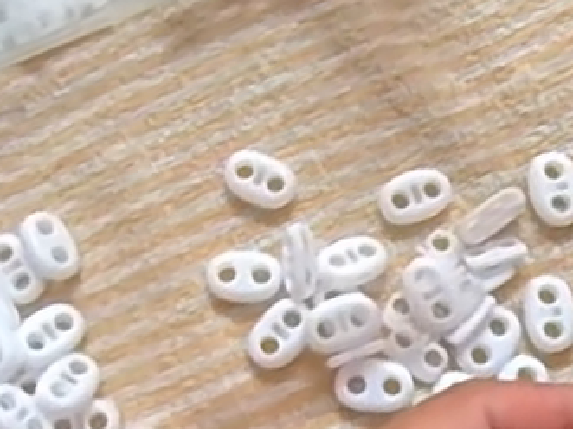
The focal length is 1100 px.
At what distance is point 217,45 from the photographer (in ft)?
1.15

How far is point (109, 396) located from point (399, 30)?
14.6cm

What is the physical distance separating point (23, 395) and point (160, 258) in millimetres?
57

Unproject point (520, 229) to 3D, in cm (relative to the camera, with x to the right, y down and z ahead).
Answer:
(7.1, 0.4, 33.6)

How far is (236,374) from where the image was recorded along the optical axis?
0.33 metres

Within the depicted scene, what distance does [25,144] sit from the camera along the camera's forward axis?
13.51 inches

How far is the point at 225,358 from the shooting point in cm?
32.6

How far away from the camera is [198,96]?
1.138 feet

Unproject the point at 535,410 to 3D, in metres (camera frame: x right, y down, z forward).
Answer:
(0.058, 0.046, 0.257)

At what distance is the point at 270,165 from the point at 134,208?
0.04m

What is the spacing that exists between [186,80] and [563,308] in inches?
5.34

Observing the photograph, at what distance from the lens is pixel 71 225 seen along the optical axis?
1.098 feet

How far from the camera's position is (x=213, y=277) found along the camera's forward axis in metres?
0.33

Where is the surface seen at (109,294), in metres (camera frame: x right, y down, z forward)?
(-0.054, 0.024, 0.332)

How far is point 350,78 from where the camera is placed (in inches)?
13.68

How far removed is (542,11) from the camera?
353 mm
